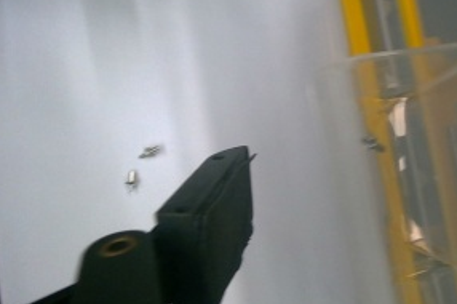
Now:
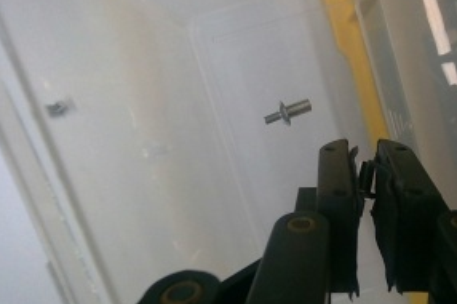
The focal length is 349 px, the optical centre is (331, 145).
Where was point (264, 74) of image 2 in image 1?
[310, 142]
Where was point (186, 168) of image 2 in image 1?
hidden
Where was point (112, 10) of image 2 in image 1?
[208, 85]
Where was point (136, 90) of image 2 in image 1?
[214, 143]
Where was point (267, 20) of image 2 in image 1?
[317, 104]
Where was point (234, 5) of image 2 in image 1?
[295, 92]
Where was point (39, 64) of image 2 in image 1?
[145, 117]
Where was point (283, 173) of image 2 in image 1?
[316, 218]
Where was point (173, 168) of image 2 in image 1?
hidden
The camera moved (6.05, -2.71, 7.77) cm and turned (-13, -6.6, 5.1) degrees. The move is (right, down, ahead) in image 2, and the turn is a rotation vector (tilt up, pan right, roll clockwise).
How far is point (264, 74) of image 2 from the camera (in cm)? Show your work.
Same point in image 1: (310, 142)
Lens distortion: small
Without the rotation = (310, 142) rotated by (13, 6.6, -5.1) degrees = (347, 61)
Parallax in x = 347 - 264 = 83 px
Pixels from centre = 347 - 331 = 16 px
Depth = (focal length * move right - pixels from centre * move ahead) / parallax = (349 * 6.05 - 16 * 7.77) / 83 = (2111.45 - 124.32) / 83 = 1987.13 / 83 = 23.9 cm
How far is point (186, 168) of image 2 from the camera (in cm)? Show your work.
Same point in image 1: hidden, so can't triangulate
Depth by eye: about 24.3 cm
